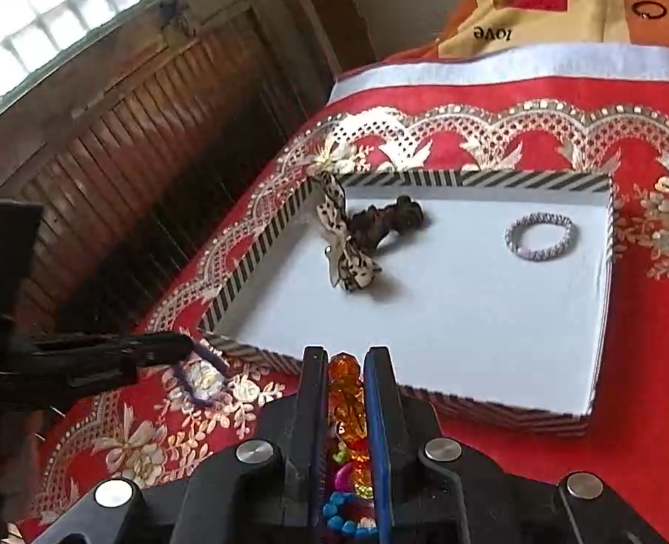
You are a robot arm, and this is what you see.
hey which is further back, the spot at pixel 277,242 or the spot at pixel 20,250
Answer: the spot at pixel 277,242
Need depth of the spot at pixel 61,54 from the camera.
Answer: 18.8 inches
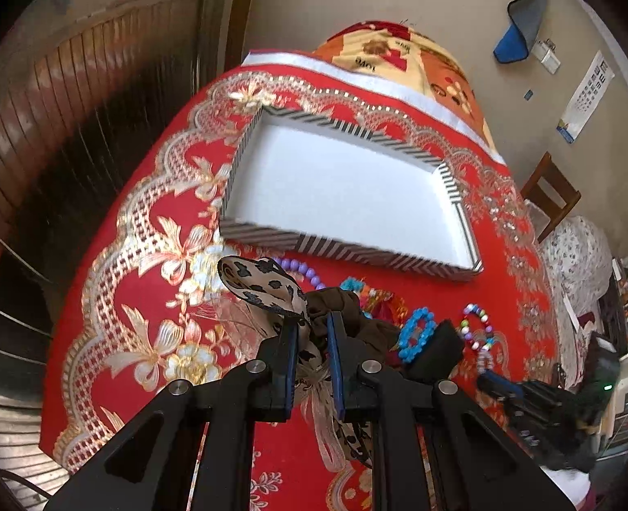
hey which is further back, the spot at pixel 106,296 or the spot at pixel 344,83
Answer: the spot at pixel 344,83
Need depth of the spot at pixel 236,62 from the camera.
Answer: 24.7 inches
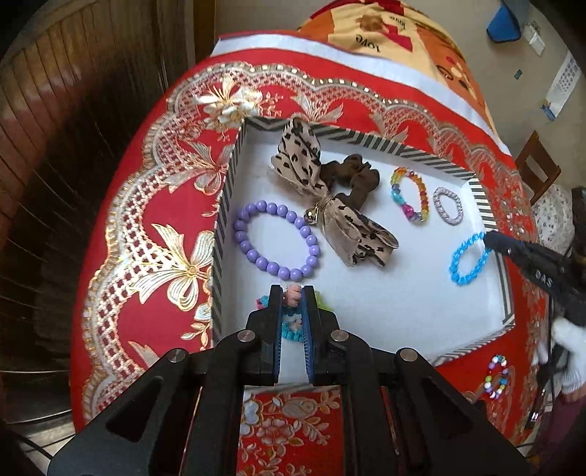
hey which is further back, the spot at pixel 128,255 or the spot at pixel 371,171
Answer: the spot at pixel 371,171
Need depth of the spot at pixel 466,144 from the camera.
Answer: 11.9 inches
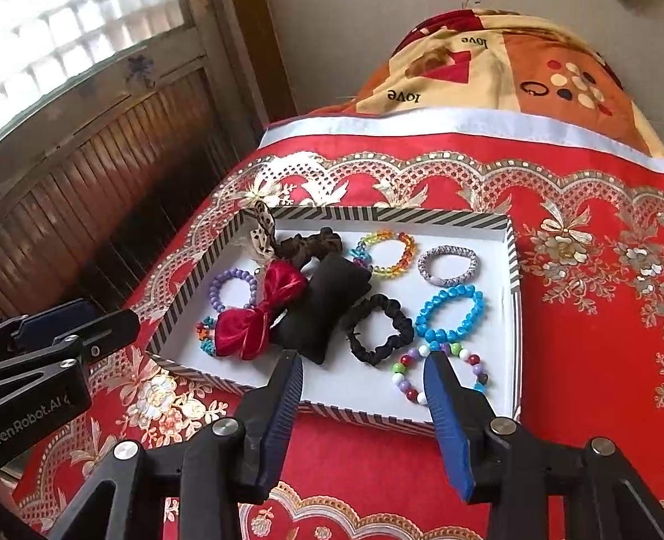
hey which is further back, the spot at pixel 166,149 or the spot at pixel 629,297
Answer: the spot at pixel 166,149
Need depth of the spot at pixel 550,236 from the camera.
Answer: 13.3 inches
